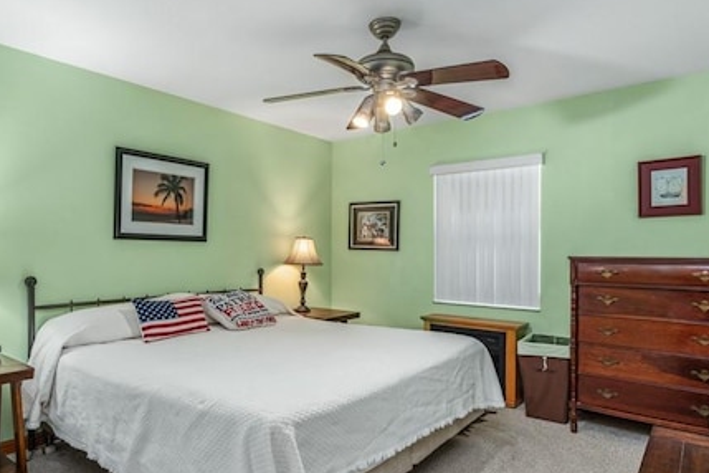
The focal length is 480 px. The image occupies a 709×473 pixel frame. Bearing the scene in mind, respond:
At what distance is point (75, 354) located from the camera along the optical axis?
103 inches

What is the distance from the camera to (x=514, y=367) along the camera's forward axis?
13.4 ft

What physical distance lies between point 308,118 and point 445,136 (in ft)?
4.39

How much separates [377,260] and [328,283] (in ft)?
2.24

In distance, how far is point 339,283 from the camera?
553 centimetres

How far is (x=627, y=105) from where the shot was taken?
12.9 feet

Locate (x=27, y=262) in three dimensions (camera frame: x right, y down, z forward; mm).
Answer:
(-2132, 166, 2955)

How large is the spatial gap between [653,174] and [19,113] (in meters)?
4.44

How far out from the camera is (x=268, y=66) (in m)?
3.32

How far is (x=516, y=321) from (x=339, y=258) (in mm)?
2035

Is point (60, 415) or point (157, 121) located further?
point (157, 121)

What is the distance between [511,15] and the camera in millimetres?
2705

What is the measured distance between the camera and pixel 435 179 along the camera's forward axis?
486 cm

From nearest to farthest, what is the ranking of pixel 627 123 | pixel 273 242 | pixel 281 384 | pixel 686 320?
pixel 281 384 < pixel 686 320 < pixel 627 123 < pixel 273 242

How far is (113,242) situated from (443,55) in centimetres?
266

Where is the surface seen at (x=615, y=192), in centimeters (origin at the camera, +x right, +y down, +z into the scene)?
(201, -34, 398)

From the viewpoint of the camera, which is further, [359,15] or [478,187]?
[478,187]

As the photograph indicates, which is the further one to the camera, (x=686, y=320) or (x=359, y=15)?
(x=686, y=320)

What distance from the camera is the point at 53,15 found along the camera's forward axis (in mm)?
2522

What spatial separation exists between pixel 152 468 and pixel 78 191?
2140 mm

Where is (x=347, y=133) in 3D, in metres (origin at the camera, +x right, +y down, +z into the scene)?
(-0.09, -1.11, 5.23)

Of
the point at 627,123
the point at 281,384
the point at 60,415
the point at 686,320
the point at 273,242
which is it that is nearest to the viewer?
the point at 281,384

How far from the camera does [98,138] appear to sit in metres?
3.36
